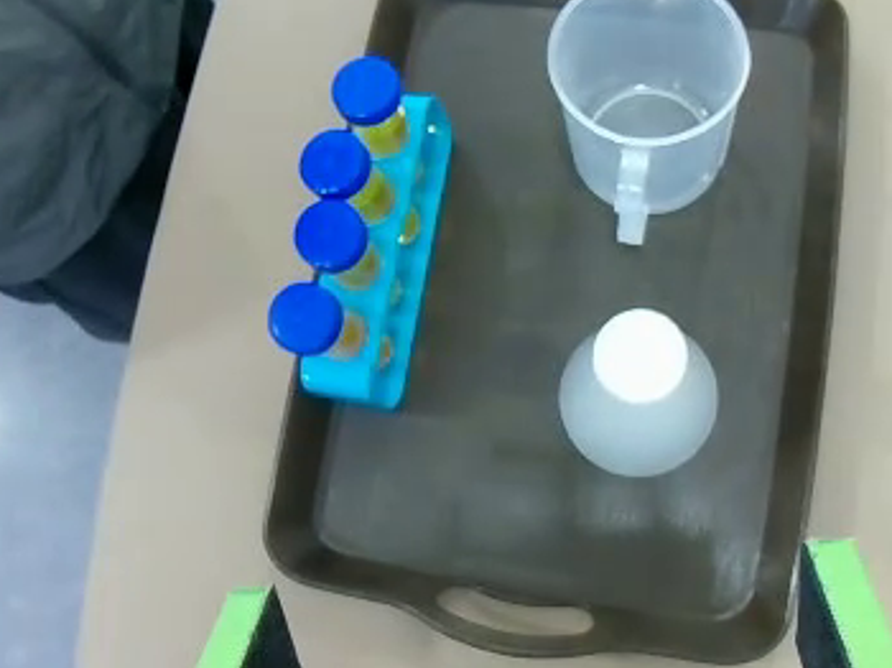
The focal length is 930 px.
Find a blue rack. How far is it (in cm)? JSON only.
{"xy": [419, 169], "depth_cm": 52.7}
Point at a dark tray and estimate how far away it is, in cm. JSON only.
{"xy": [460, 493], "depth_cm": 50.9}
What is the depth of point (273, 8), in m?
0.604
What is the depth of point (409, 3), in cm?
56.8
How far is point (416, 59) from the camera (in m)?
0.570
